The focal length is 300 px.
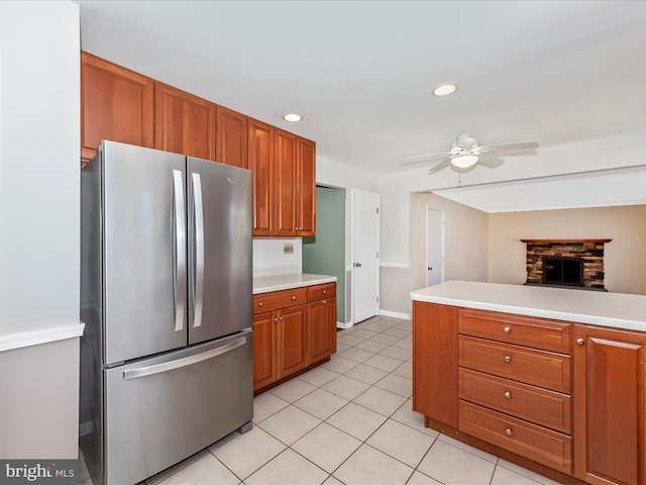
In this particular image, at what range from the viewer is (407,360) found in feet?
10.8

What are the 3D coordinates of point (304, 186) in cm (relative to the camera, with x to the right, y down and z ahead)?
(-20, -61, 327)

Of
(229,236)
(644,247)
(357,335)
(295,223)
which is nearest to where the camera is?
(229,236)

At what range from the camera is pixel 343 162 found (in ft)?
13.9

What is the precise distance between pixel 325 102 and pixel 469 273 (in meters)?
5.76

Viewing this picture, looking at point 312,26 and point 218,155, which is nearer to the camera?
point 312,26

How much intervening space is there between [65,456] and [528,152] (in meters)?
4.62

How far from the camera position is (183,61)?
1.88 meters

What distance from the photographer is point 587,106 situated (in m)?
2.50

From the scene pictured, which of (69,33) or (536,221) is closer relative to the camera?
(69,33)

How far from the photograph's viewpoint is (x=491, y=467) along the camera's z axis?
177 centimetres

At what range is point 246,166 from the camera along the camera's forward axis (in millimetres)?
2654

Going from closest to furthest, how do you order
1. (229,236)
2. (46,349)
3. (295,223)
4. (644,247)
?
(46,349), (229,236), (295,223), (644,247)

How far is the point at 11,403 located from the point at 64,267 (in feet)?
1.96

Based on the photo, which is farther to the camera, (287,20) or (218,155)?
(218,155)

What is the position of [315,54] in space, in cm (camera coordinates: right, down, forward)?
(-5, -113, 181)

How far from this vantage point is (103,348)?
146 centimetres

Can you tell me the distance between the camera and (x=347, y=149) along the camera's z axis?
3650 millimetres

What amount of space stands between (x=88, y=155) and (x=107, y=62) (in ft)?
1.98

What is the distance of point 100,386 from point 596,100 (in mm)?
3852

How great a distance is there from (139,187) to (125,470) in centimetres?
142

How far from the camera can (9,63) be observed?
51.8 inches

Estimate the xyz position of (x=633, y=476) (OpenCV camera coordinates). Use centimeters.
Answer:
(147, 111, 143)
